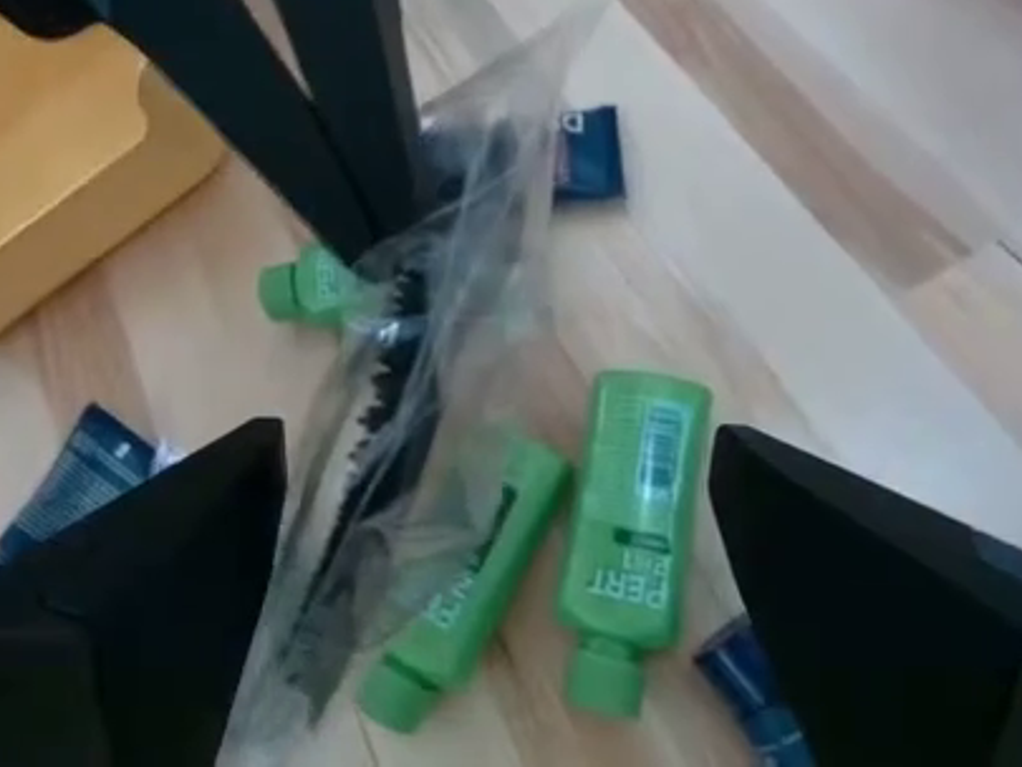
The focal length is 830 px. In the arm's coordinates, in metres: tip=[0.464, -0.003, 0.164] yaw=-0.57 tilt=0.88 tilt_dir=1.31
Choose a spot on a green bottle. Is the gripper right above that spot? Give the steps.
Green bottle: at (649, 409)
Where the gripper would land: (505, 462)
Offset right in the image: about 0.008 m
Offset up in the image: about 0.058 m
Image right, in the arm's axes = (cos(yaw), sin(yaw)) = (cos(-0.57), sin(-0.57)) = (0.842, -0.540)
Image up, in the arm's axes = (-sin(yaw), cos(yaw)) = (0.540, 0.842)
Move = offset right * image right + offset up * image up = 0.008 * (0.842, -0.540) + 0.058 * (0.540, 0.842) = (0.038, 0.045) m
New position = tip + move = (0.464, -0.003) + (0.038, 0.045) = (0.502, 0.042) m
Distance to move = sqrt(0.038^2 + 0.045^2) = 0.059 m
Lined up (within 0.02 m)? 0.059 >= 0.02, so no
